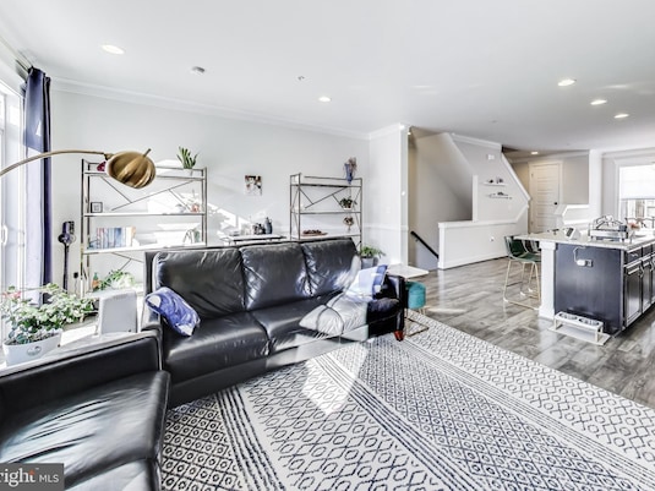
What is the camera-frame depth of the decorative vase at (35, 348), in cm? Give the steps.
Edge pixels: (4, 355), (60, 342)
Physical span across the line of sight ≈ 32.0 cm
Apparent span = √((60 - 4)² + (355 - 342)²) = 57 px
Focal length ≈ 330 px
Depth = focal length · physical span / apparent span = 330 · 32.0 / 57 = 185.3 cm
